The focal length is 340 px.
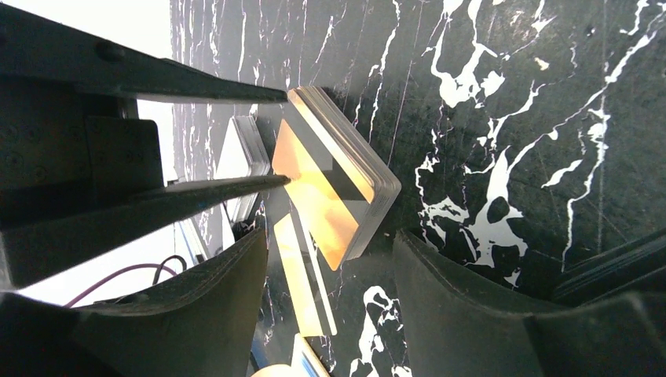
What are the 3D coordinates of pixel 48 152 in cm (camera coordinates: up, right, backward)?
(1.5, -11.1, -13.1)

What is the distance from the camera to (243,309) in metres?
0.109

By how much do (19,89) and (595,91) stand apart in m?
0.184

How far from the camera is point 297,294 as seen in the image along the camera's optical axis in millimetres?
250

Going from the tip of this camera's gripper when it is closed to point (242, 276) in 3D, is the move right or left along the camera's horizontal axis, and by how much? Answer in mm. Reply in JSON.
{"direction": "left", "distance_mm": 27}

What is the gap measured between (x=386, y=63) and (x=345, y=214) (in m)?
0.069

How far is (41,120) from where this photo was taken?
129 mm

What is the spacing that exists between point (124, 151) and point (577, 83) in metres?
0.188

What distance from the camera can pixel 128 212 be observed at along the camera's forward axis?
0.463 feet

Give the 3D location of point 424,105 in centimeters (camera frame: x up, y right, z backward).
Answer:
(3.4, 3.6, -13.4)

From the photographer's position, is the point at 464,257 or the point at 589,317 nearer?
the point at 589,317

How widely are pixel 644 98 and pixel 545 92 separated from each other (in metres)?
0.023

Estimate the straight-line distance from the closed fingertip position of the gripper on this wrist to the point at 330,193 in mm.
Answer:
23

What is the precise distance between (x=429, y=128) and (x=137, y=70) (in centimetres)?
12.0

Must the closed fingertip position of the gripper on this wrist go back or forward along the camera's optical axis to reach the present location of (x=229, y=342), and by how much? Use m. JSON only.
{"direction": "back", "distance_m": 0.053}

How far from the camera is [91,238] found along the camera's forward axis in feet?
0.429

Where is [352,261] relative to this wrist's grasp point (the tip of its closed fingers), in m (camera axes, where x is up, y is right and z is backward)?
(-0.019, 0.012, -0.038)

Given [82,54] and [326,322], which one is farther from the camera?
[326,322]

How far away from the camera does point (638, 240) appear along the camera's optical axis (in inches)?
3.19

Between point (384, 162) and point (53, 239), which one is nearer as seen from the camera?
point (53, 239)

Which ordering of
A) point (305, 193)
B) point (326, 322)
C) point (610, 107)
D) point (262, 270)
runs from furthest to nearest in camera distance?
1. point (326, 322)
2. point (305, 193)
3. point (262, 270)
4. point (610, 107)

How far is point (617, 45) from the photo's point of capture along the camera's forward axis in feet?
0.270

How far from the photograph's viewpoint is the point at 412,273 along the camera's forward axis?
0.372ft

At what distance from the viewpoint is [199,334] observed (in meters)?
0.074

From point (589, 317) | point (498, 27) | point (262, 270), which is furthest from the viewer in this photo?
point (262, 270)

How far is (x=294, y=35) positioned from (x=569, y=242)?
0.187 metres

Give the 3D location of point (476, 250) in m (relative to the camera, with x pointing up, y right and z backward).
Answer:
(-0.021, 0.051, -0.121)
